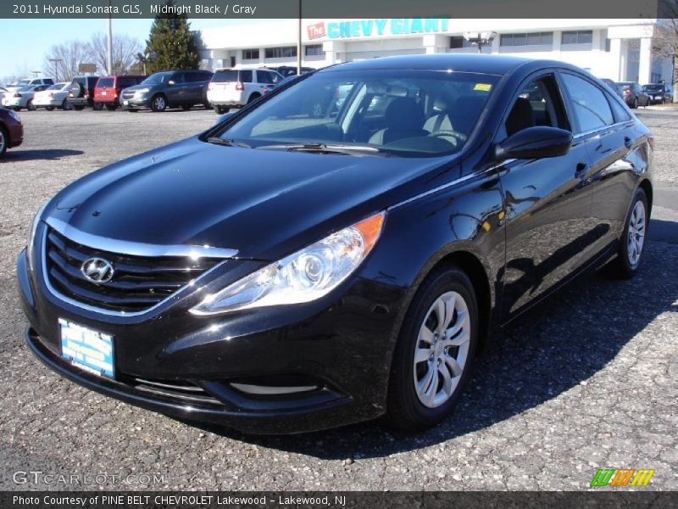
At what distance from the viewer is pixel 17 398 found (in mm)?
3471

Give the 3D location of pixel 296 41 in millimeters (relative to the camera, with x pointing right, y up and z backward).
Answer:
(-3702, 18362, -63562)

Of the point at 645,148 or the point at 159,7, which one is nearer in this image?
the point at 645,148

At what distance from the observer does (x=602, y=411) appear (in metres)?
3.44

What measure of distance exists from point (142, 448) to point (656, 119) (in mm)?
25706

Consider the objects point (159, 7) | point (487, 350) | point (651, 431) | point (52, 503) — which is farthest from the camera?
point (159, 7)

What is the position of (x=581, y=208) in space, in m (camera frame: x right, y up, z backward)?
(1.45, 0.28, -4.39)

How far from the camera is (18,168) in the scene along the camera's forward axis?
11.5 meters

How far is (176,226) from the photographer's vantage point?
2.90 metres

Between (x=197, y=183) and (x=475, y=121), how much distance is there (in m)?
1.45

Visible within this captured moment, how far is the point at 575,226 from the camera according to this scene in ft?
14.3

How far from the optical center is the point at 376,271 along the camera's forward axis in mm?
2795

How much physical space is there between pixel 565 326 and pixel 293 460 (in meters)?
2.28

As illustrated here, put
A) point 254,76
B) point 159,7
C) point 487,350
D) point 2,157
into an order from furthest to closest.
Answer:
point 159,7 > point 254,76 > point 2,157 > point 487,350

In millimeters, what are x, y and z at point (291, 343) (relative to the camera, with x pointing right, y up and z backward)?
(-169, -322, -2646)

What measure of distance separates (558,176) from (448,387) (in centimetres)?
153

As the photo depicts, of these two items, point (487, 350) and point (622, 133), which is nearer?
point (487, 350)

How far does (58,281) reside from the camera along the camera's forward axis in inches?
120

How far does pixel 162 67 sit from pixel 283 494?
6190cm

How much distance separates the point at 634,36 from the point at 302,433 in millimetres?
54099

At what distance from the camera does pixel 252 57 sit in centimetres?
6912

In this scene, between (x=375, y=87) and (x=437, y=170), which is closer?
(x=437, y=170)

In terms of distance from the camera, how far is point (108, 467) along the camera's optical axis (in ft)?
9.55
